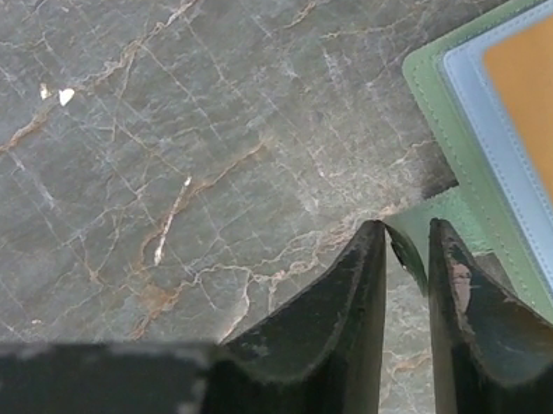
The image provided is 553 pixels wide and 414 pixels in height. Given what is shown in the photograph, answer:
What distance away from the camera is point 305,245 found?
19.7 cm

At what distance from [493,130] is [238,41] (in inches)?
3.24

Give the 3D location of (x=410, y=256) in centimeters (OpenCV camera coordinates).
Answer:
(4.1, 1.6, 18.5)

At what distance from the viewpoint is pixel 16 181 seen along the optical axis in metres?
0.229

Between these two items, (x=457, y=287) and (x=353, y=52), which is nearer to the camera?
(x=457, y=287)

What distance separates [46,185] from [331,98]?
0.342 ft

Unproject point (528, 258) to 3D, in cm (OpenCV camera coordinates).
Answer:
(7.2, 1.5, 16.6)

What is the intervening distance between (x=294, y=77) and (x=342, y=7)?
2.6 cm

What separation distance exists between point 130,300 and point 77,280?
20 millimetres

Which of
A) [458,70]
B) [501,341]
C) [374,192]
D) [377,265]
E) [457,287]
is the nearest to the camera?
[501,341]

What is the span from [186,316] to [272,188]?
56mm

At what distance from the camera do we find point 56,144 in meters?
0.220

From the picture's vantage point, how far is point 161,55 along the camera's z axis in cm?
19.9

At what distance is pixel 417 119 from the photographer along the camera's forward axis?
0.175m

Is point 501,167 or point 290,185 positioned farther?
point 290,185

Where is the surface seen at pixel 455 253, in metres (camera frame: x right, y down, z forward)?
(0.034, 0.009, 0.113)

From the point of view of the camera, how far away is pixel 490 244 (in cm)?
17.3

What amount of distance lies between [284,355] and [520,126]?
0.110 meters

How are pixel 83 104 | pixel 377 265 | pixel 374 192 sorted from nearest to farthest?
pixel 377 265 < pixel 374 192 < pixel 83 104

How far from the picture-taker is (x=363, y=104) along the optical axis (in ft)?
0.589

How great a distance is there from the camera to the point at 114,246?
0.222 m

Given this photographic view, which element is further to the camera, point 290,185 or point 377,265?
point 290,185

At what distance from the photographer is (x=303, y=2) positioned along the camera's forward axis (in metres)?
0.179
